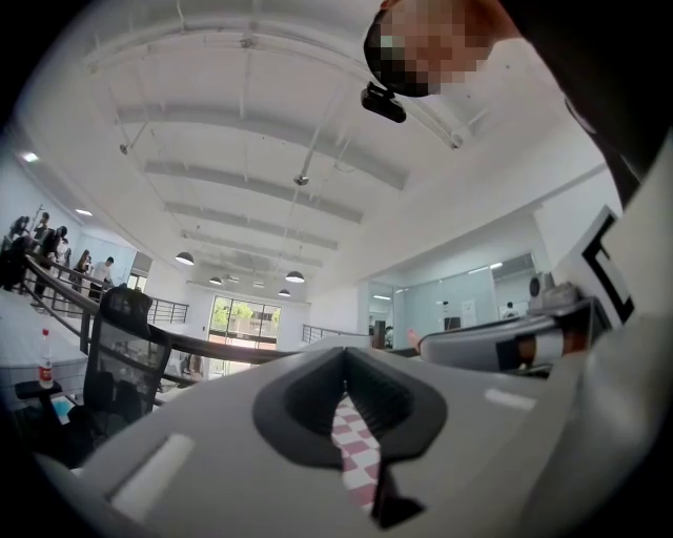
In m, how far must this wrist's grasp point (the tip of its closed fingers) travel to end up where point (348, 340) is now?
2.56

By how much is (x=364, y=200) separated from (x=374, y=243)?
973 mm

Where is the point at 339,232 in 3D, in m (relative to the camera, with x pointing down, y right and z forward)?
(-1.065, -0.052, 4.505)

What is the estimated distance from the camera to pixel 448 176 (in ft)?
5.94

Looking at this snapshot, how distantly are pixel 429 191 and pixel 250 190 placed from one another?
10.937ft

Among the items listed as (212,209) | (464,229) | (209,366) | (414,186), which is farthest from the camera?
(209,366)

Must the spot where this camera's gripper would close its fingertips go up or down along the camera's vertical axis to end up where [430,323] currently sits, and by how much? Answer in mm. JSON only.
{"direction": "down", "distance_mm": 1301}

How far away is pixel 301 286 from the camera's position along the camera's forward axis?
6.26 m

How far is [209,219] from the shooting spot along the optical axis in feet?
11.61

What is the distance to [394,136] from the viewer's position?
1799mm

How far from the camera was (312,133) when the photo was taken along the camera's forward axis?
6.241ft

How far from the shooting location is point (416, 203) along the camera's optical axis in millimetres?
2363

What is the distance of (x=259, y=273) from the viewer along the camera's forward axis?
5886 millimetres

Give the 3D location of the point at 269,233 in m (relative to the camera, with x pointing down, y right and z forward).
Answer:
(-1.021, -2.027, 4.240)

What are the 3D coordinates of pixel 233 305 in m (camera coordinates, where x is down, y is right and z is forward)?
(1.346, -4.013, 5.231)

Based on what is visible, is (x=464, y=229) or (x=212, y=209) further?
(x=212, y=209)

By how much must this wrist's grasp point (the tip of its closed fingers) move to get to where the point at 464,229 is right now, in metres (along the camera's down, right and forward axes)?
(-0.539, 1.485, 1.503)

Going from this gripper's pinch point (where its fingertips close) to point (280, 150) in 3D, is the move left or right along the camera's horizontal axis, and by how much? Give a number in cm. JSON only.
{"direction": "left", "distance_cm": 101.7}

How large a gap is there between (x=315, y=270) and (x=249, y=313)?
3.06 meters

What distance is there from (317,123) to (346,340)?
10.805 feet

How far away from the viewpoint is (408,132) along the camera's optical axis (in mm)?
1705

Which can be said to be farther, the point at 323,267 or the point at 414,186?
the point at 323,267

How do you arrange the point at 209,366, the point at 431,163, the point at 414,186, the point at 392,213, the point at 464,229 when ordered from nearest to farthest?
the point at 464,229, the point at 431,163, the point at 414,186, the point at 392,213, the point at 209,366

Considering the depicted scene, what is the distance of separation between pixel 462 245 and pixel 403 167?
1.58 meters

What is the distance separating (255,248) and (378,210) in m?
4.16

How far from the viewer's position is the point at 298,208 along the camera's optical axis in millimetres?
3553

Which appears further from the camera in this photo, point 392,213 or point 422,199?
point 392,213
